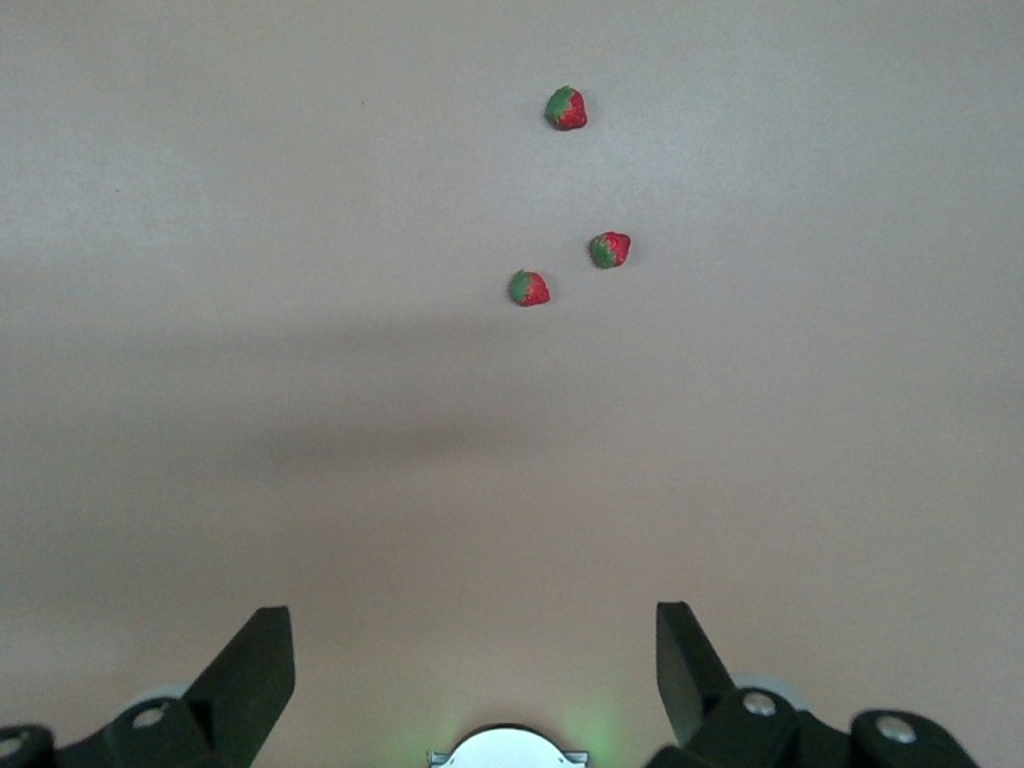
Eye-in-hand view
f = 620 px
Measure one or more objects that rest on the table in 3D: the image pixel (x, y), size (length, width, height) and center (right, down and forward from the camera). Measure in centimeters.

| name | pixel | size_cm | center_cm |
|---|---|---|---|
| red strawberry | [565, 109] | [3.4, 3.2, 2.4] | [4.6, -23.7, 53.5] |

